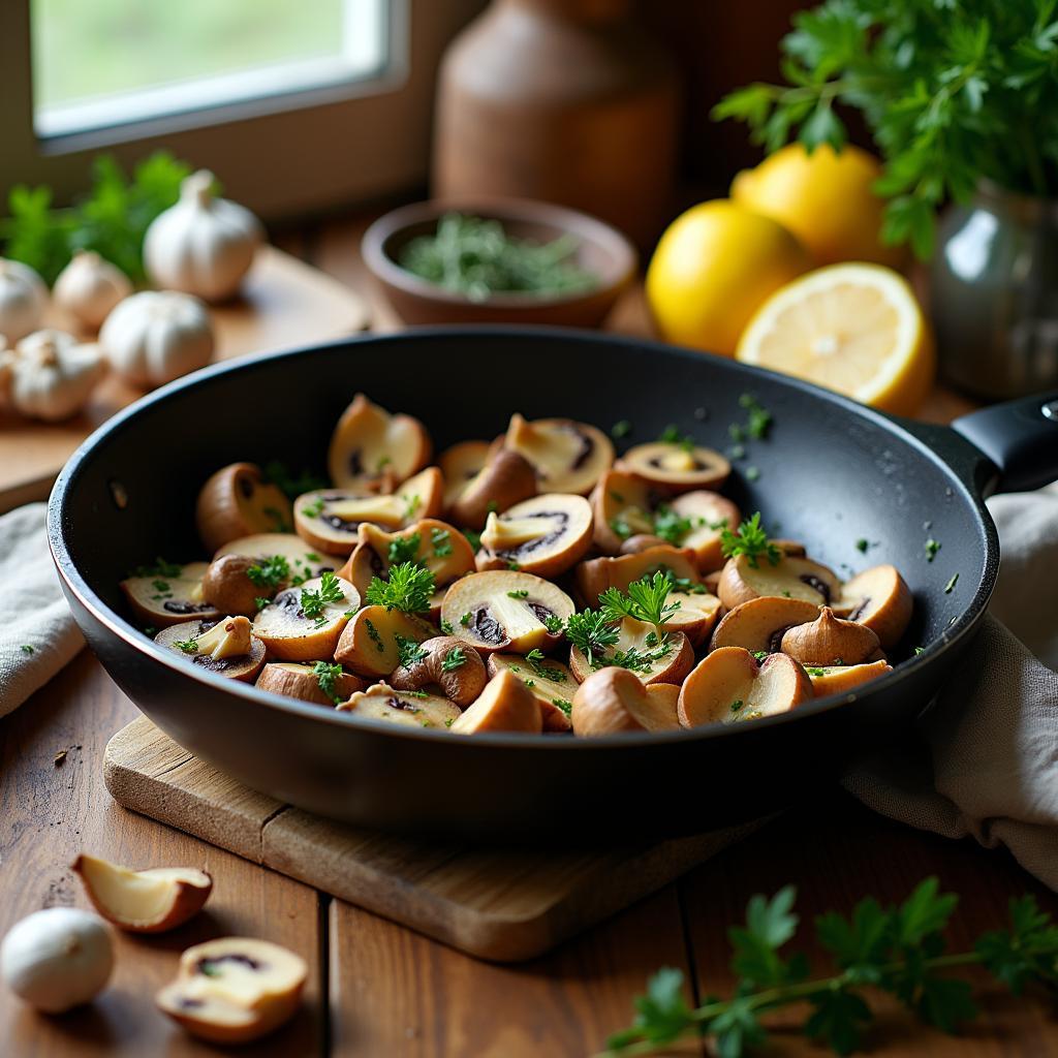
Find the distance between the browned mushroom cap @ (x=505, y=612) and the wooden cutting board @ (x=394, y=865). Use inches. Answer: 3.8 inches
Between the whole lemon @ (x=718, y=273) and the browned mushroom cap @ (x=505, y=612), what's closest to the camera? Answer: The browned mushroom cap
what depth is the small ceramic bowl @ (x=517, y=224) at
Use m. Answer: 0.979 metres
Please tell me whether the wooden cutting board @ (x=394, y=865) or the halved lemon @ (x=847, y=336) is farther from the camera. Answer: The halved lemon
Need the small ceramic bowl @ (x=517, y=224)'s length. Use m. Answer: 0.116 metres
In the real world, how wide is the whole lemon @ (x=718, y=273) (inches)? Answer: 2.5 inches
